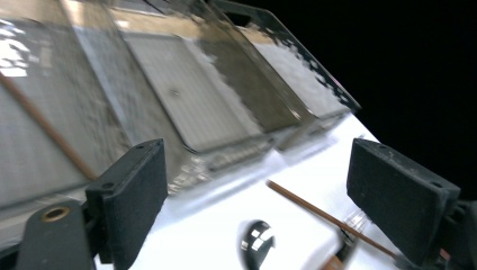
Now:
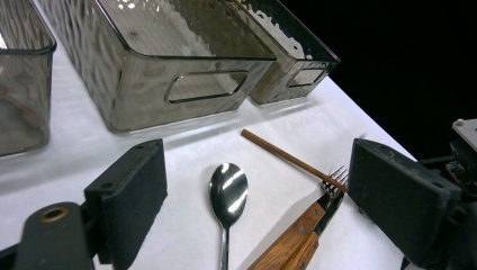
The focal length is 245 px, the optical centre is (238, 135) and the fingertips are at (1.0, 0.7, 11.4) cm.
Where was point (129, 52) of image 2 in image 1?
[186, 148]
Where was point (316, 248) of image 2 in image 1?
out of view
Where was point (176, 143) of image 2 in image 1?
[213, 199]
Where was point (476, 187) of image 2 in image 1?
out of view
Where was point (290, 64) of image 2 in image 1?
[312, 121]
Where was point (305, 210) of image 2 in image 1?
[324, 262]
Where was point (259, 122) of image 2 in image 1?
[282, 169]
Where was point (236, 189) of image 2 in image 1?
[264, 250]
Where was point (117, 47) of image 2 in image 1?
[175, 141]
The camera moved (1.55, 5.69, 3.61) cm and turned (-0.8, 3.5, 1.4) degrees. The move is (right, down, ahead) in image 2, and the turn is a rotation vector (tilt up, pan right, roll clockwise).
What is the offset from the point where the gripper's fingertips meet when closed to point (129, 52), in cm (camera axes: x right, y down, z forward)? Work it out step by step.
Same point in image 1: (186, 148)
Lens distortion: small
Corrected for the turn = (186, 148) rotated by (0.8, -3.5, -1.4) degrees = (170, 146)
Parallax in y = 146 - 52 = 94 px
Pixels from centre = 146 - 135 = 11 px
Depth = (focal length × move down - pixels from centre × move ahead) / parallax = (245 × 5.69 - 11 × 3.61) / 94 = (1394.05 - 39.71) / 94 = 1354.34 / 94 = 14.4 cm
Right of the camera = (x - centre x) × depth / focal length = (129 - 238) × 14.4 / 245 = -6.4 cm
Down from the camera = (y - centre y) × depth / focal length = (52 - 135) × 14.4 / 245 = -4.9 cm
From the fingertips = (right, down, depth) - fingertips = (-6.4, -4.9, 14.4) - (1.0, 0.7, 11.4) = (-7.4, -5.6, 3.0) cm
If I closed now, would that point be between the fingertips? no
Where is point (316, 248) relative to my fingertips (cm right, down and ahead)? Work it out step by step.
Same point in image 1: out of view, so can't triangulate
Depth by eye ≈ 20.5 cm
Right of the camera = (x - centre x) × depth / focal length = (316 - 238) × 20.5 / 245 = 6.5 cm
Down from the camera = (y - centre y) × depth / focal length = (248 - 135) × 20.5 / 245 = 9.5 cm
From the fingertips = (right, down, depth) - fingertips = (6.5, 9.5, 20.5) - (1.0, 0.7, 11.4) = (5.5, 8.8, 9.1) cm
If I closed now, would that point be between the fingertips? no
